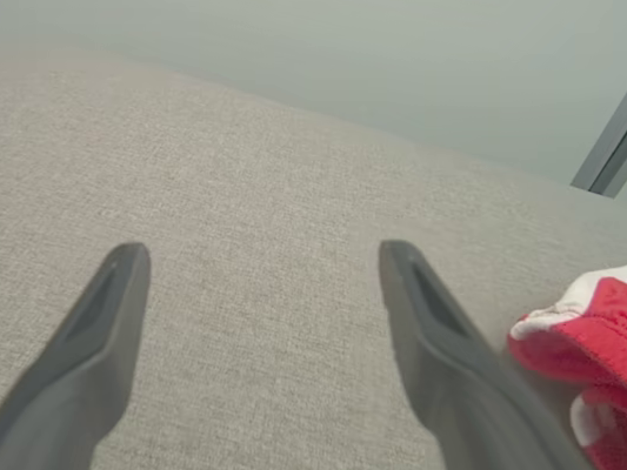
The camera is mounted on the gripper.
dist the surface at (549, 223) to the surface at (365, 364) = 20.8 cm
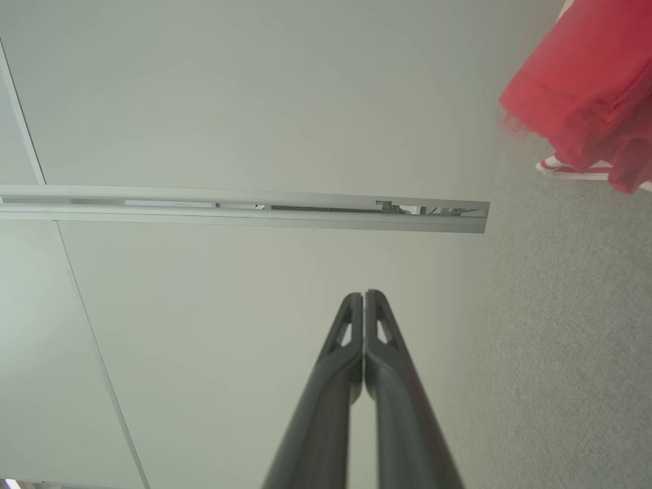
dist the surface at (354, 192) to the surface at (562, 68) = 57.6 cm
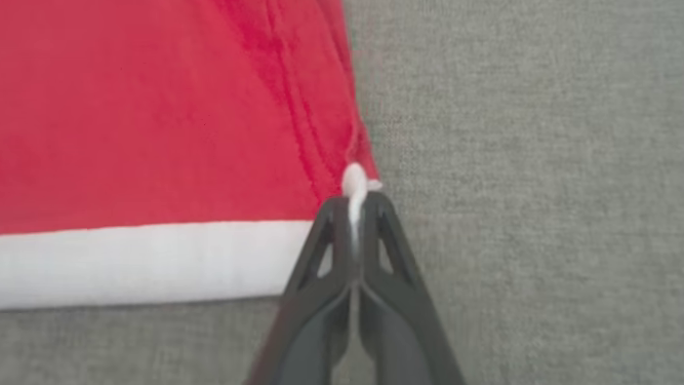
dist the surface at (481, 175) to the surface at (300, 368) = 7.5 cm
